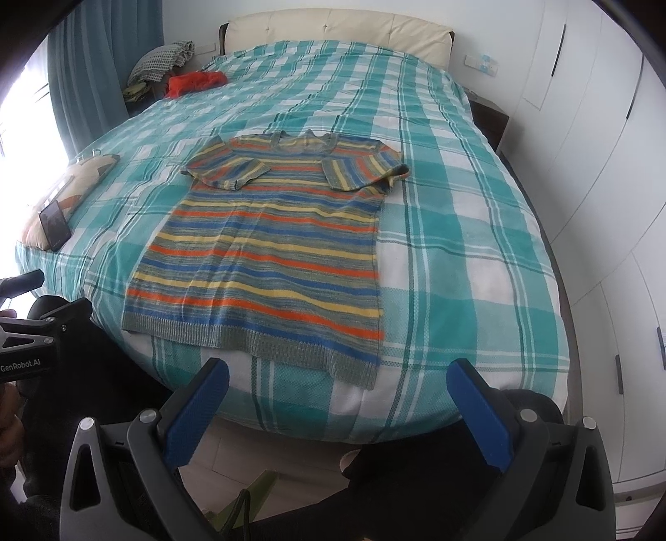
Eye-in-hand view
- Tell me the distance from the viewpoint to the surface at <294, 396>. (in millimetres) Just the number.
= 290
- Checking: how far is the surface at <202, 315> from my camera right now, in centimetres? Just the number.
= 29.3
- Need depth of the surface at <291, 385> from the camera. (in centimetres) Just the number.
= 28.7
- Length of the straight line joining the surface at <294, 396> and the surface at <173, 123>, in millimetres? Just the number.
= 997
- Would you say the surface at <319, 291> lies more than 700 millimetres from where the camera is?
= no
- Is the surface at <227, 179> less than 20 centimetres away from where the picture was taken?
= no
